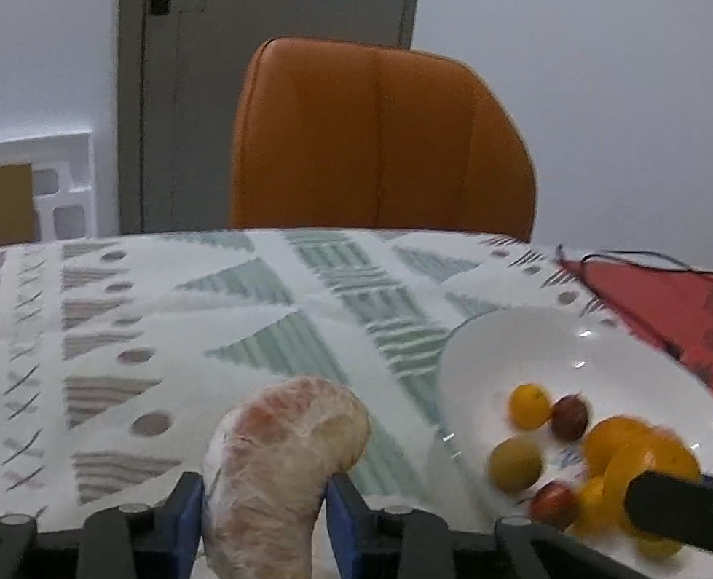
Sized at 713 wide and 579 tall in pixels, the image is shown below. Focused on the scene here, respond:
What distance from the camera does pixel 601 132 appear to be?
100.3 cm

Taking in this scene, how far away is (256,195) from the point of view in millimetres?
588

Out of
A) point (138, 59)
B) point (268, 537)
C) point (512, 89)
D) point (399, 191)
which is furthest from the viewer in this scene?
point (138, 59)

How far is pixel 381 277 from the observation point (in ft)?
1.321

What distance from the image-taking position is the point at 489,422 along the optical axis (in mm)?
272

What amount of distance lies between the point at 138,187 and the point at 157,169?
81 millimetres

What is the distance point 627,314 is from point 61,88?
1476 millimetres

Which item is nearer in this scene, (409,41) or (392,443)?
(392,443)

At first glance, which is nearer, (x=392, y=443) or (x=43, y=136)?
(x=392, y=443)

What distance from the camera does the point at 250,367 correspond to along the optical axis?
0.924 ft

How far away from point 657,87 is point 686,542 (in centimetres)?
97.7

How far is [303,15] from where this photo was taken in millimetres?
1463

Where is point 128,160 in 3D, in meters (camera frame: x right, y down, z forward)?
(-0.653, -0.396, 1.465)

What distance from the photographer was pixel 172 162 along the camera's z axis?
4.996ft

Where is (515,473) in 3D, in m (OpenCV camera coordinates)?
(0.074, 0.080, 0.227)

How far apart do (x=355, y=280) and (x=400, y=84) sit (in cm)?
45.7

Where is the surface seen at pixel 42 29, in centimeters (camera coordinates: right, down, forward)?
(-81.8, -75.6, 118.9)

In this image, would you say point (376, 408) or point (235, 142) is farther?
point (235, 142)

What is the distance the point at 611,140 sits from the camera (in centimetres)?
98.2

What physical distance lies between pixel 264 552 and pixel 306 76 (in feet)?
2.048

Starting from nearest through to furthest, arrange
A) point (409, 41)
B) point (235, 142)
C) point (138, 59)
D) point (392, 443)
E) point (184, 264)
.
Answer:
1. point (392, 443)
2. point (184, 264)
3. point (235, 142)
4. point (138, 59)
5. point (409, 41)

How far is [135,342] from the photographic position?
277 millimetres

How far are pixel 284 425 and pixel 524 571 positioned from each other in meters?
0.092
